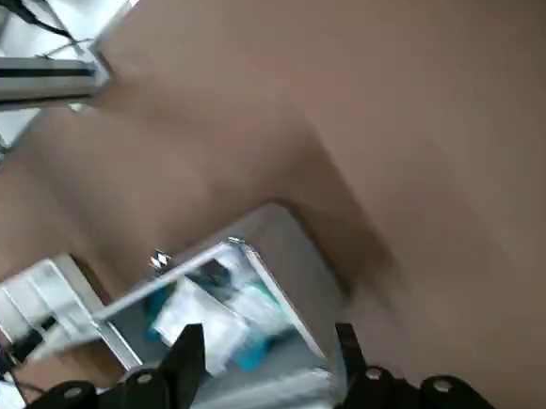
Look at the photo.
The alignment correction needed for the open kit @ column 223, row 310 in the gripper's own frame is 7 cm to the left and 10 cm down.
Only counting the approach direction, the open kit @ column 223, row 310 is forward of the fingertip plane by 26 cm.
